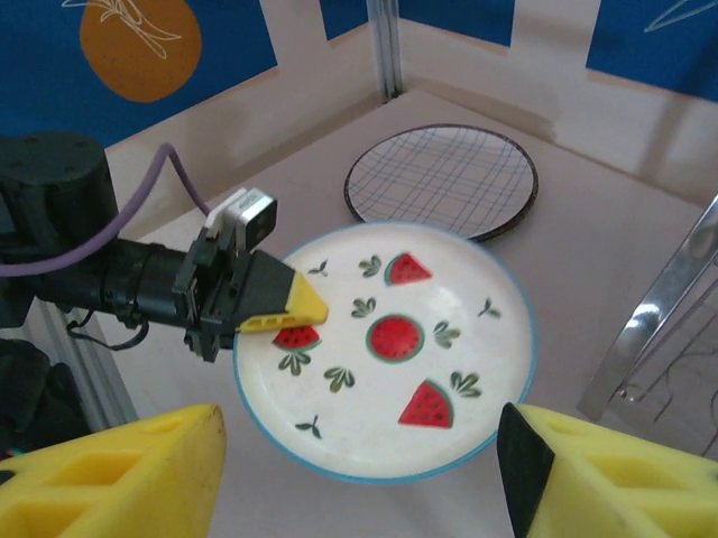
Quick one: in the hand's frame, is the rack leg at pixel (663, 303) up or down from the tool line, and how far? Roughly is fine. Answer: 3 inches down.
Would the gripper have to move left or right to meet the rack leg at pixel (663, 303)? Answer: Right.
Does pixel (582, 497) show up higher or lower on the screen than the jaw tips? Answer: Lower.
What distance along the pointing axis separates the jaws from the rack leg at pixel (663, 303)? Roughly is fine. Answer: 8 inches.
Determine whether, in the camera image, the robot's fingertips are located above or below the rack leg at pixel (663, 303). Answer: Below.
